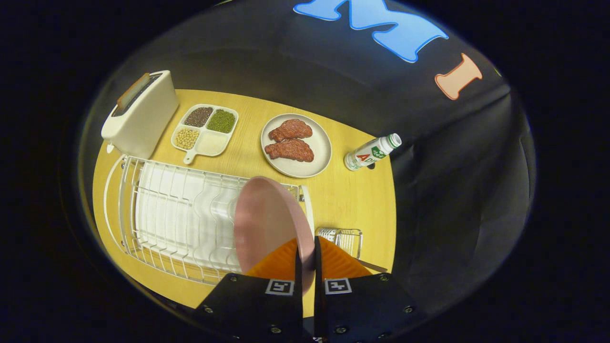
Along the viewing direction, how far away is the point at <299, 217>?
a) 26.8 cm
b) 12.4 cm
b
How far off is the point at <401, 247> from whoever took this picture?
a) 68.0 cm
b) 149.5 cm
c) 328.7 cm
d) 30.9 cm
a
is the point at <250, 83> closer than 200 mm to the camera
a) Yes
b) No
b
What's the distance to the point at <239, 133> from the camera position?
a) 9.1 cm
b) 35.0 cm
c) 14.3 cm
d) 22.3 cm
b
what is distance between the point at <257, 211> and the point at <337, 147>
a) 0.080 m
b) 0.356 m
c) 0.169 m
b
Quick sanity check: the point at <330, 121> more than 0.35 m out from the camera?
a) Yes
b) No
a
